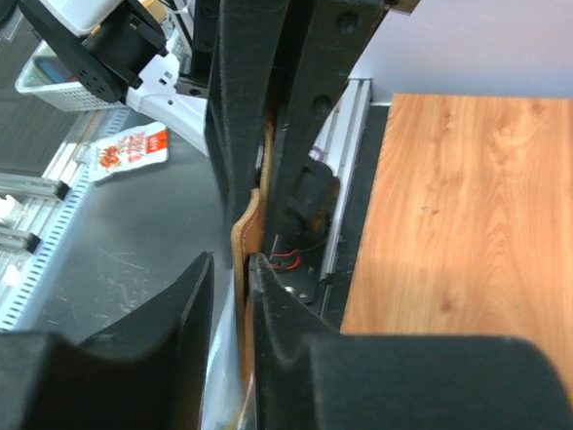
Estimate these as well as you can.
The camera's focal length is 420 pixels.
Question: Say which is nearer to the lens: the spot at (x=65, y=216) or the spot at (x=303, y=418).
Answer: The spot at (x=303, y=418).

Question: Tell me whether the spot at (x=62, y=85) is closer to the camera than the spot at (x=157, y=91). Yes or no?
Answer: No.

Question: depth of the spot at (x=473, y=49)
Answer in millimetres. A rough figure will do. Say it as you would aloud.
Answer: Six hundred thirty-two millimetres.

Question: The spot at (x=390, y=58) is how far from the camera (millimetres)? A rough figure will do. Say it as you would aloud.
Answer: Six hundred eighty-three millimetres.

Question: Please tell me the depth of the spot at (x=307, y=314) as seen from the camera. Answer in millimetres. A rough figure will do. Say it as you would aloud.
Answer: Ninety-one millimetres.

Question: Distance, the spot at (x=473, y=49) to the spot at (x=303, y=418) (millimetres)? A rough figure will do. Say it as you would aloud.
Answer: Seven hundred four millimetres.

